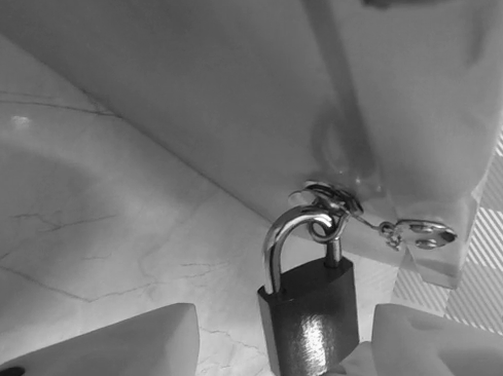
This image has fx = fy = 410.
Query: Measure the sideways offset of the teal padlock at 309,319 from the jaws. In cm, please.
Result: right by 0.6cm
